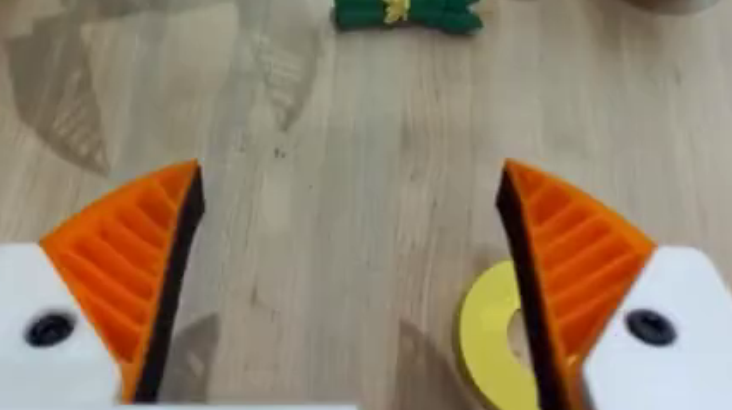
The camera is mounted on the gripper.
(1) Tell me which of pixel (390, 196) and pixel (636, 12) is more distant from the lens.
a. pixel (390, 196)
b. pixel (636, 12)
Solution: b.
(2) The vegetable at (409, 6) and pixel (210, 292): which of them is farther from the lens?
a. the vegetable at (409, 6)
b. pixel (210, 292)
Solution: a.
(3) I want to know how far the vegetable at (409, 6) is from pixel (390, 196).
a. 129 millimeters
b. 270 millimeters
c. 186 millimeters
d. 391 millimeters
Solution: a.
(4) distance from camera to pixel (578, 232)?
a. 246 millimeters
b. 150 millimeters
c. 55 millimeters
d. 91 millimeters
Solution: b.
